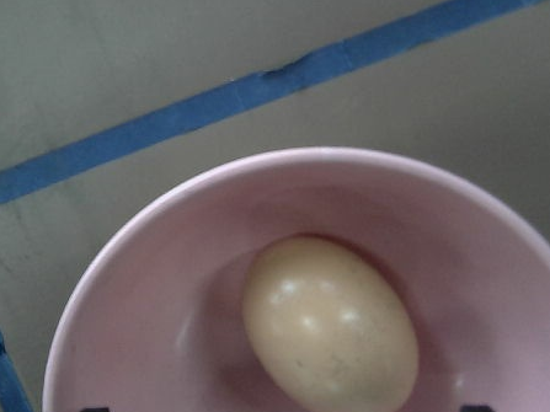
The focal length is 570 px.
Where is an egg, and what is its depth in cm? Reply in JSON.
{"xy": [327, 325], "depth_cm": 15.8}
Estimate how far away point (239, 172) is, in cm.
12.8
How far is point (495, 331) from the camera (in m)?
0.152
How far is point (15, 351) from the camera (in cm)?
19.7
